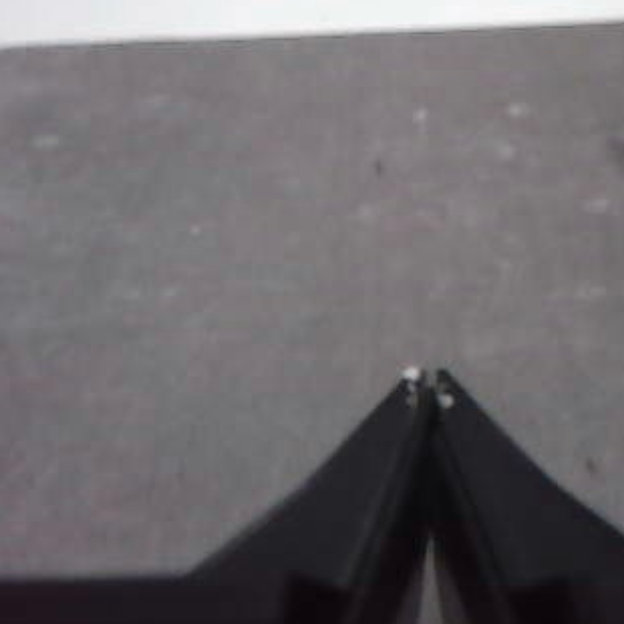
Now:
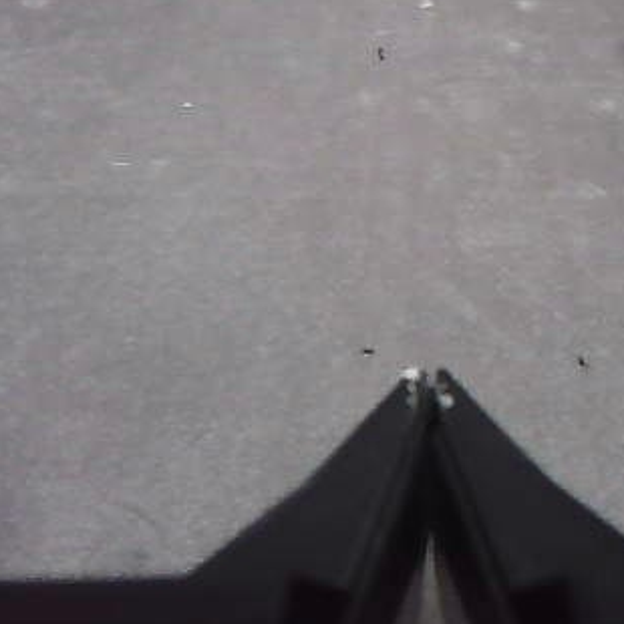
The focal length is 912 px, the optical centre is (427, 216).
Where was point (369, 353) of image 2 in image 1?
hidden
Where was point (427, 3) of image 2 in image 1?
[422, 115]
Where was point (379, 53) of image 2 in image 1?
[378, 167]
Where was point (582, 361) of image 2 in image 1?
[591, 464]
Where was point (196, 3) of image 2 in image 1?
[200, 130]
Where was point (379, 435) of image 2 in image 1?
on the gripper
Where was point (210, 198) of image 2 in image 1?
[220, 322]
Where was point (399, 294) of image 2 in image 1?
hidden
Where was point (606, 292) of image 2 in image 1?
[611, 393]
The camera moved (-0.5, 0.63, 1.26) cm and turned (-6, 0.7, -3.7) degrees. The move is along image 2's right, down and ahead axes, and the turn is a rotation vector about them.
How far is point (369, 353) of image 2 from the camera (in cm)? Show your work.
Match in image 1: hidden, so can't triangulate
Depth by eye: about 31.3 cm
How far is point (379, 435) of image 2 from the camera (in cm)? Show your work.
Match in image 1: it moves with the camera, so can't triangulate
Depth by eye: about 10.8 cm
